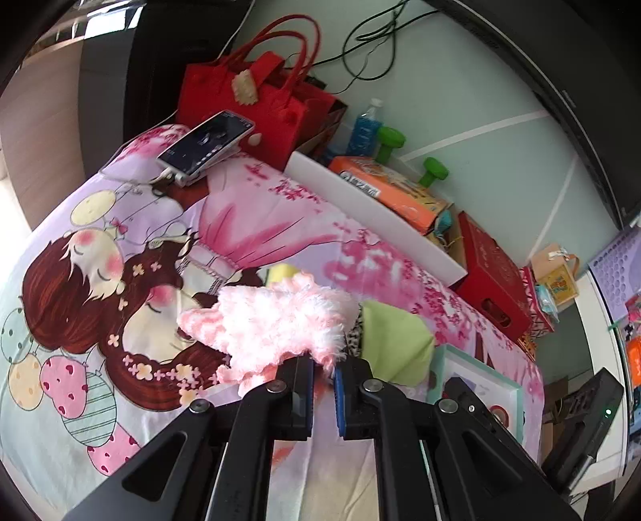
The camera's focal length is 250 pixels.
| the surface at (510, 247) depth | 659 millimetres. |
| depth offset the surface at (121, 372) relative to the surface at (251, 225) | -152 millimetres. |
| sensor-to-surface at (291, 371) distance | 91 millimetres. |
